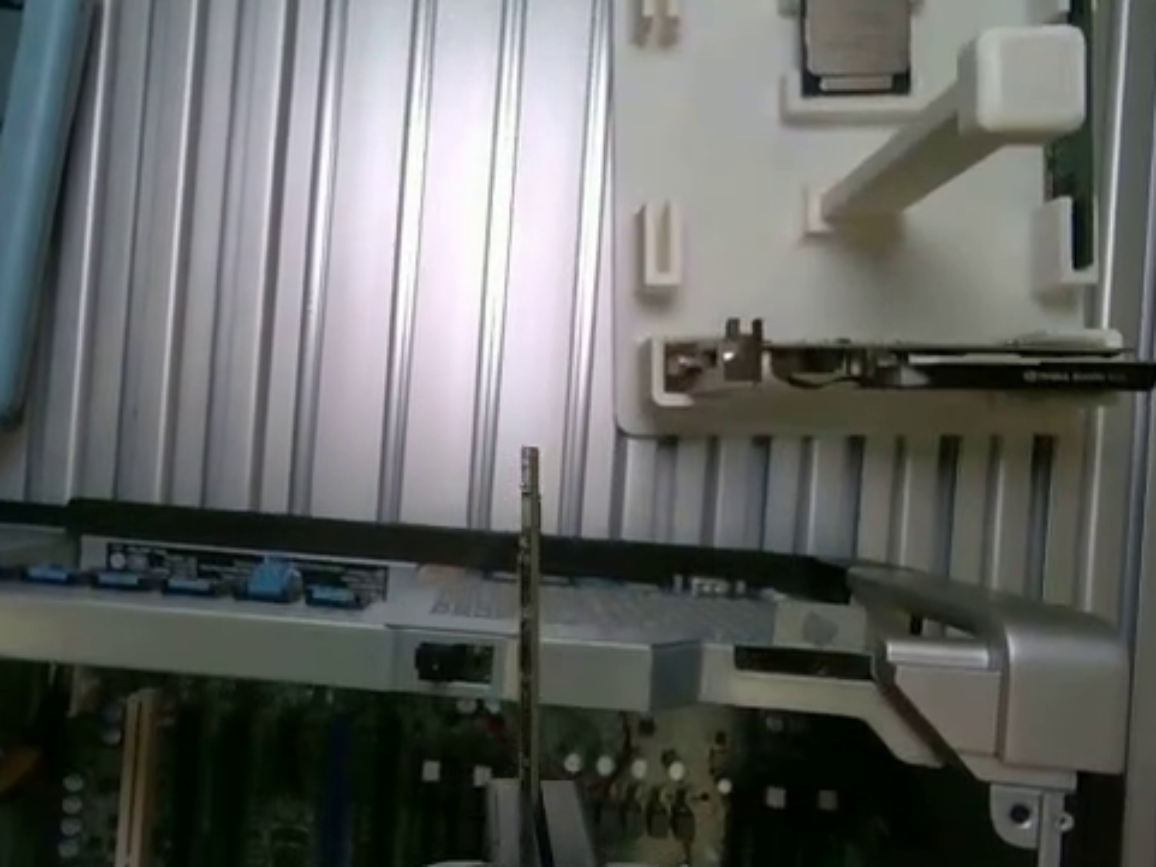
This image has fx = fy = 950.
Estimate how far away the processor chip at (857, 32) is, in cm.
38.7
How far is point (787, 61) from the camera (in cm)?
40.1
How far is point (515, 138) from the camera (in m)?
0.414
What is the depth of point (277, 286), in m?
0.417
